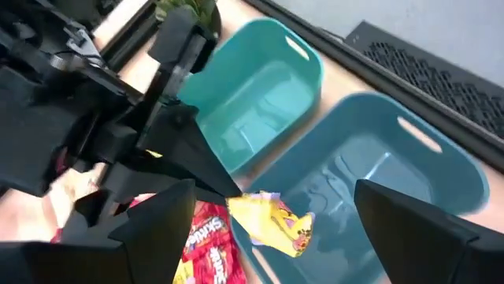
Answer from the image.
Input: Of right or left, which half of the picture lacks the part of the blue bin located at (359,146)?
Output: left
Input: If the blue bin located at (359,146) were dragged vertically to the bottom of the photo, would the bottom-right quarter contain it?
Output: yes
